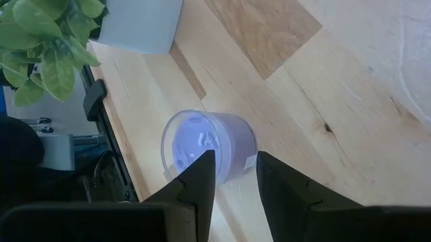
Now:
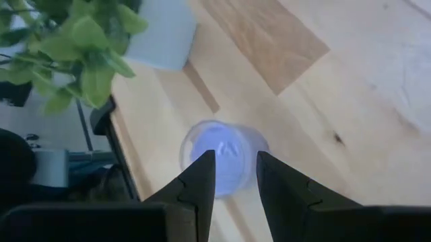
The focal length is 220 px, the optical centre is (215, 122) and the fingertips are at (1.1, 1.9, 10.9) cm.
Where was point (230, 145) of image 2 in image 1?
[211, 136]
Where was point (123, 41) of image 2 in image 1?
[87, 24]
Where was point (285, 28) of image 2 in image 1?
[275, 4]
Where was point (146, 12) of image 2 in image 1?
out of view
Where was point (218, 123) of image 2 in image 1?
[198, 112]
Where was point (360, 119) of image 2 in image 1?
[353, 107]
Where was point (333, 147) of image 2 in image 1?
[322, 138]
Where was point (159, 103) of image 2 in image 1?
[147, 90]
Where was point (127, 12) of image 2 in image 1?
out of view
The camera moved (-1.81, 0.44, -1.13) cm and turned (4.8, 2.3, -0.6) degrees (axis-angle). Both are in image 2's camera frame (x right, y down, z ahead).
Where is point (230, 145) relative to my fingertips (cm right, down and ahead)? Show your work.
Same point in image 1: (211, 136)
Lens distortion: small
With the camera's turn undone = (211, 136) rotated by (-4.8, -2.3, 0.6) degrees = (202, 155)
Disparity in x = 202 - 230 = -28 px
Pixels from centre = 202 - 215 = -13 px
Depth = (focal length * move right - pixels from centre * move ahead) / disparity = (220 * (-1.81) - (-13) * (-1.13)) / (-28) = (-398.2 - 14.69) / (-28) = -412.89 / (-28) = 14.7 cm
Right of the camera = (x - centre x) * depth / focal length = (230 - 215) * 14.7 / 220 = 1.0 cm
Down from the camera = (y - centre y) * depth / focal length = (145 - 122) * 14.7 / 220 = 1.5 cm
From the fingertips = (right, down, depth) - fingertips = (1.0, 1.5, 14.7) - (1.1, 1.9, 10.9) = (-0.1, -0.4, 3.8) cm
Between the fingers? no
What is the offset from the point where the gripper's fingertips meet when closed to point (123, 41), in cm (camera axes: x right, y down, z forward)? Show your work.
Same point in image 1: (87, 24)
Lens distortion: small
With the camera's turn undone = (87, 24) rotated by (-4.8, -2.3, 0.6) degrees = (80, 42)
Disparity in x = 80 - 123 = -43 px
Pixels from centre = 80 - 215 = -135 px
Depth = (focal length * move right - pixels from centre * move ahead) / disparity = (220 * (-1.81) - (-135) * (-1.13)) / (-43) = (-398.2 - 152.55) / (-43) = -550.75 / (-43) = 12.8 cm
Right of the camera = (x - centre x) * depth / focal length = (123 - 215) * 12.8 / 220 = -5.4 cm
Down from the camera = (y - centre y) * depth / focal length = (41 - 122) * 12.8 / 220 = -4.7 cm
From the fingertips = (right, down, depth) - fingertips = (-5.4, -4.7, 12.8) - (1.1, 1.9, 10.9) = (-6.5, -6.6, 1.9) cm
Between the fingers? no
